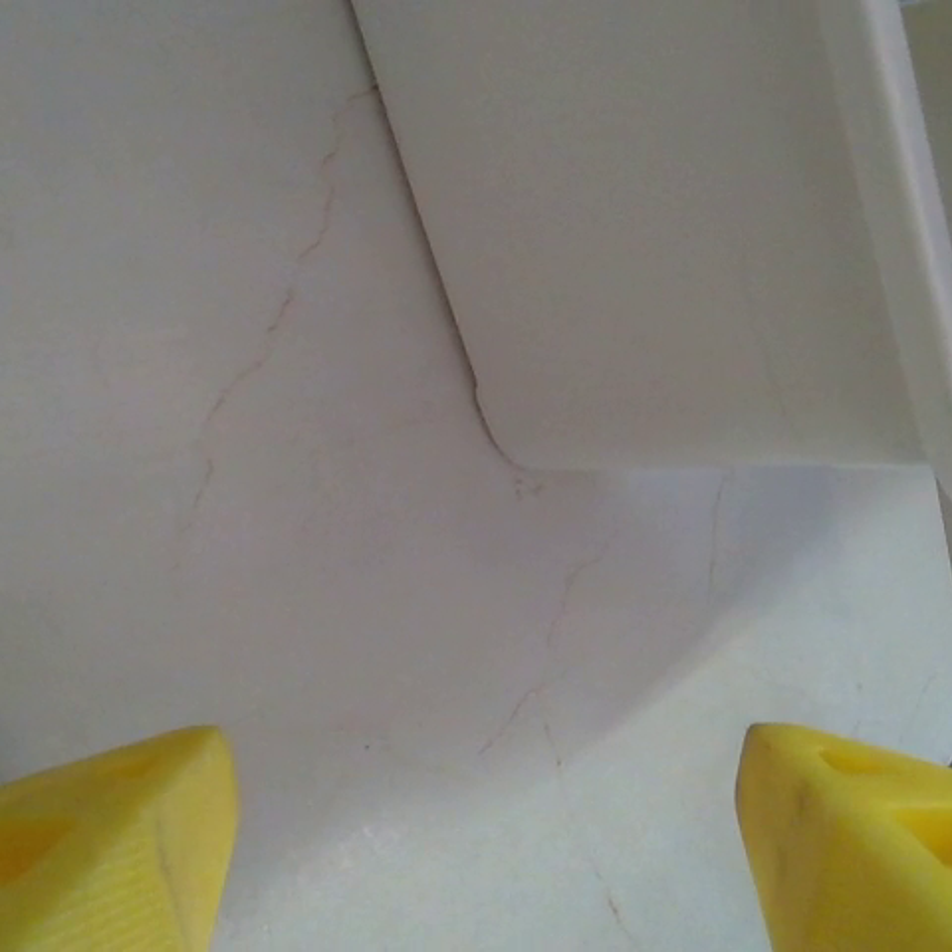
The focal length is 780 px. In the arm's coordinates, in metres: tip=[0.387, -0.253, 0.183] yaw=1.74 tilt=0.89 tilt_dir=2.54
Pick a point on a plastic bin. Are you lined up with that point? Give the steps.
Plastic bin: pixel (724, 246)
Spot straight below the gripper: (107, 666)
Offset right in the image ≈ 0.111 m
Offset up in the image ≈ 0.110 m
Image right, in the arm's axes = (cos(yaw), sin(yaw)) = (cos(1.74), sin(1.74)) = (-0.168, 0.986)
Image up, in the arm's axes = (-sin(yaw), cos(yaw)) = (-0.986, -0.168)
Move = offset right × image right + offset up × image up = 0.111 × (-0.168, 0.986) + 0.110 × (-0.986, -0.168) = (-0.127, 0.091) m
New position = tip + move = (0.387, -0.253) + (-0.127, 0.091) = (0.260, -0.162) m
Distance to move = √((-0.127)² + 0.091²) = 0.156 m
Lined up (within 0.02 m)? 0.156 ≥ 0.02, so no
